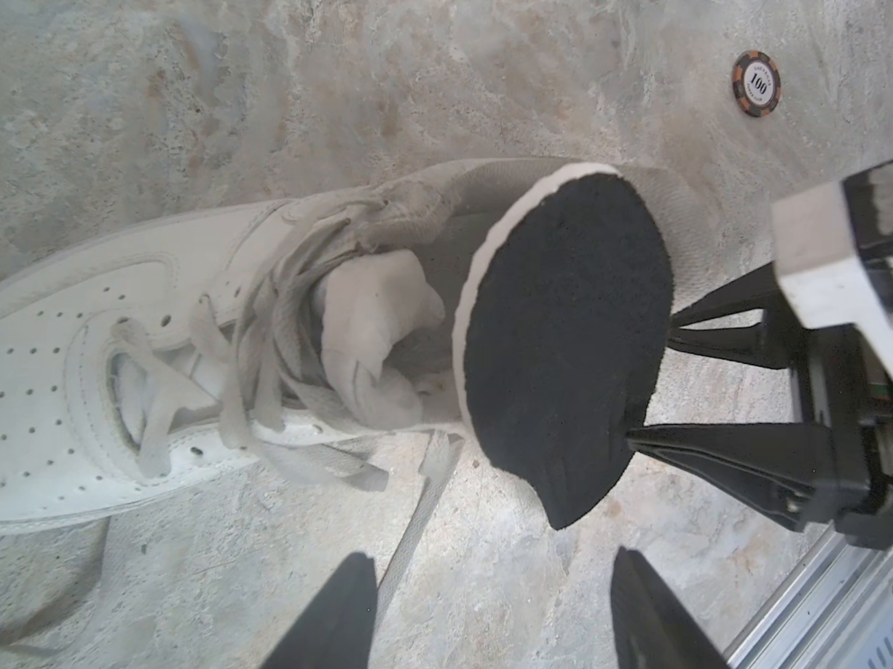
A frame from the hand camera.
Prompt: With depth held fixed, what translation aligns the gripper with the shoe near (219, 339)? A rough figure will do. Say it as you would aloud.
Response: eight centimetres to the left, one centimetre up

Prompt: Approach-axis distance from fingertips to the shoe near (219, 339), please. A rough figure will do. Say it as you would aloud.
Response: six centimetres

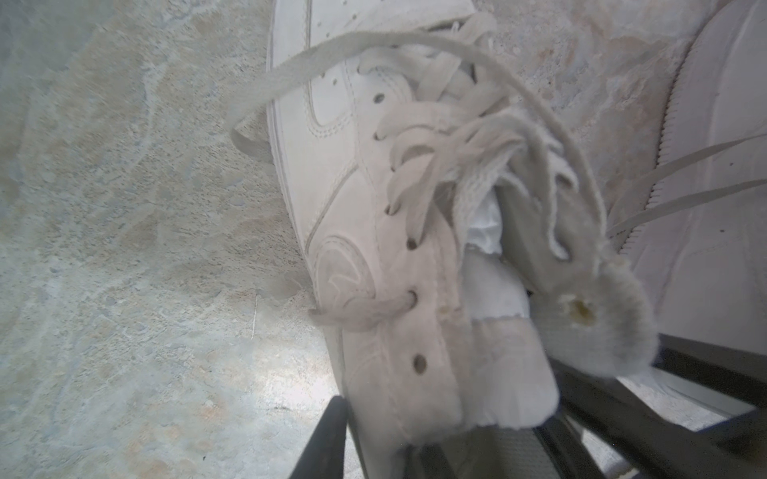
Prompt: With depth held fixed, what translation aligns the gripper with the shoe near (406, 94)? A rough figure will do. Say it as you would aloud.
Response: one centimetre to the right, nine centimetres up

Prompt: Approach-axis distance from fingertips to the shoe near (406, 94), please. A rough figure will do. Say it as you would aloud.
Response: five centimetres

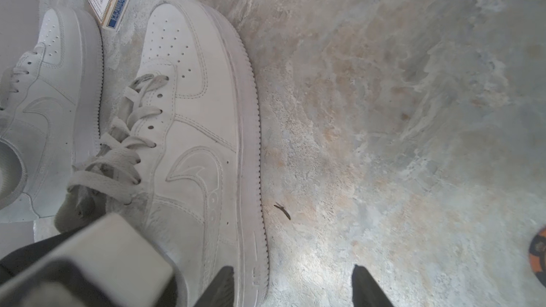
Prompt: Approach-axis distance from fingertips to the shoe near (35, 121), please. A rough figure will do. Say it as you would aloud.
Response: twenty-two centimetres

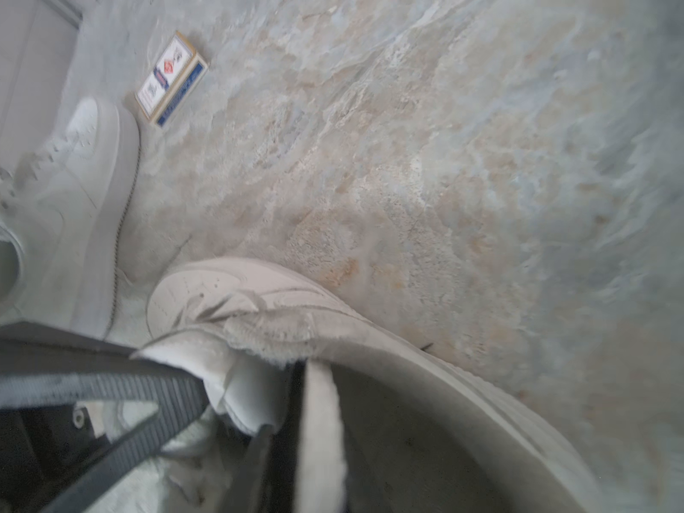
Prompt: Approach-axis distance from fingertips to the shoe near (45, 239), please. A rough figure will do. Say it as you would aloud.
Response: nineteen centimetres

